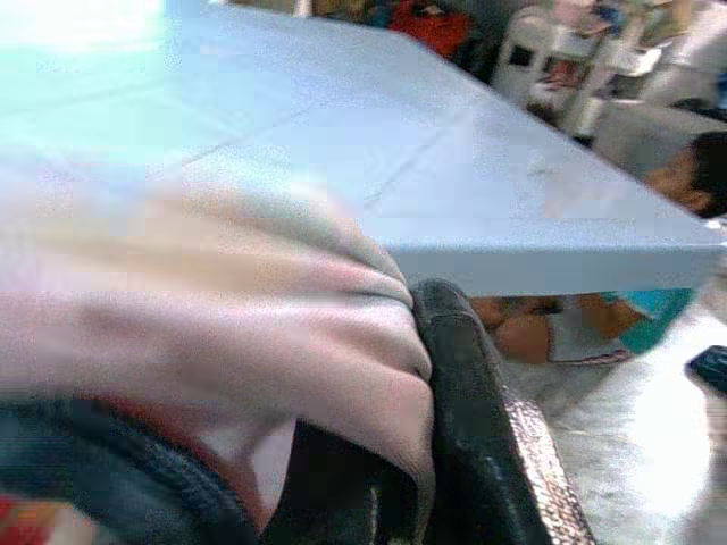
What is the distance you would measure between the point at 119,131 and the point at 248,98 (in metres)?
0.145

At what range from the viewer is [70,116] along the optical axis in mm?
316

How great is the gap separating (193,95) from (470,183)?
0.253 metres

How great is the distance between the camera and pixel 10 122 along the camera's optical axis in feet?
0.952

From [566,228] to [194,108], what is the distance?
0.310 metres

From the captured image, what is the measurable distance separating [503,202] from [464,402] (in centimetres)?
31.3

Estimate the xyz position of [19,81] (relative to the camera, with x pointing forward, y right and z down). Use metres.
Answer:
(0.349, -0.262, -0.143)

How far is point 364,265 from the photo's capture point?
0.252ft

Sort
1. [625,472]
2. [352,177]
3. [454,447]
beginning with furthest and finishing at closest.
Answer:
[625,472]
[352,177]
[454,447]

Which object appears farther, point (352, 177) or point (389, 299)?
point (352, 177)

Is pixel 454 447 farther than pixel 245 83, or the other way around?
pixel 245 83

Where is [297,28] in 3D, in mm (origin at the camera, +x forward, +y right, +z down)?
(811, -116, -425)

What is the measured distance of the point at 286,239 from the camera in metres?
0.077

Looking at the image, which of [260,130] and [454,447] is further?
[260,130]

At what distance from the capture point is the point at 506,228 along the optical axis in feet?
1.034

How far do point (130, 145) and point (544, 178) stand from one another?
1.107ft

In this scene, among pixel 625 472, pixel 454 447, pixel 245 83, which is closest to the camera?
pixel 454 447

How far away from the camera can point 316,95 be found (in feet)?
1.566

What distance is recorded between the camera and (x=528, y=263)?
30.5cm

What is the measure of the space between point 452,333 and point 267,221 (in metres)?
0.035

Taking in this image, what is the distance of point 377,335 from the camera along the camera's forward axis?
65mm

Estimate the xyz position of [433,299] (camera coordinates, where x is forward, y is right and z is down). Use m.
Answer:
(0.076, 0.012, 0.005)

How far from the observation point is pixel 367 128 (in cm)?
42.5
